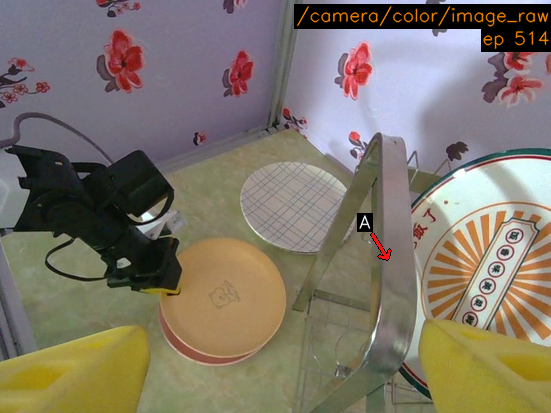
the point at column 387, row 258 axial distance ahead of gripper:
92 mm
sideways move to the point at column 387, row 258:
61 mm right
